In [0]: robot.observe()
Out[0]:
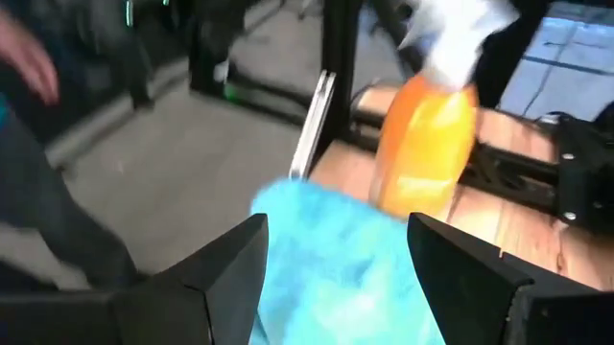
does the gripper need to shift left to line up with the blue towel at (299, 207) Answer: Yes.
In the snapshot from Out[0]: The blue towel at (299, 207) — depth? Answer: 13.7 in or so.
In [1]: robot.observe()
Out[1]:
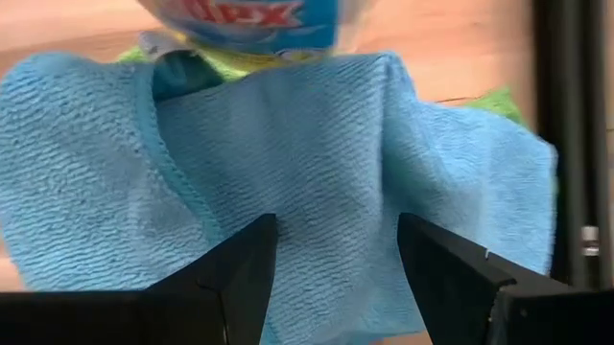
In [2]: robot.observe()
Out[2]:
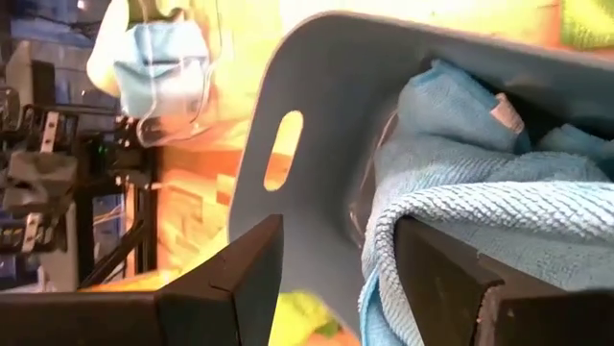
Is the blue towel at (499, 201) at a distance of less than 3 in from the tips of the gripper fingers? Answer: Yes.
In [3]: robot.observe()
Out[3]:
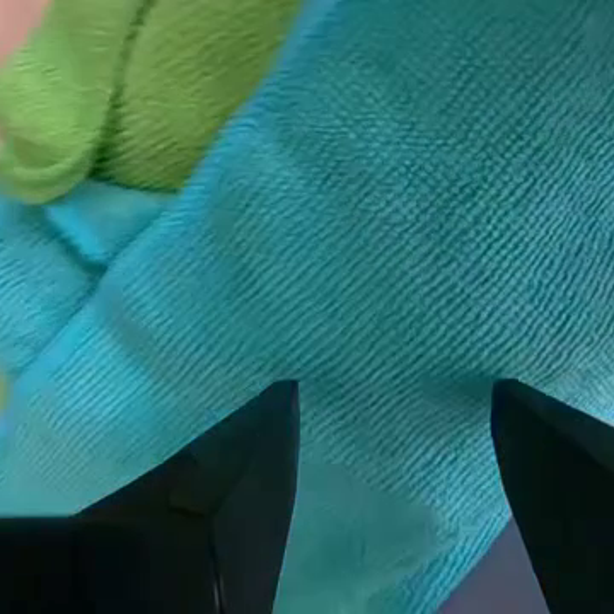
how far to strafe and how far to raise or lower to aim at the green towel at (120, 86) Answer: Jog 2.5 in left and 2.3 in up.
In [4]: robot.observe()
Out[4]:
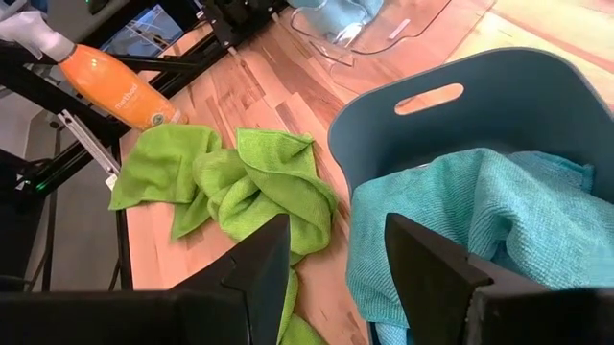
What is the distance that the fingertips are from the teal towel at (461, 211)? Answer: It's 5.4 in.
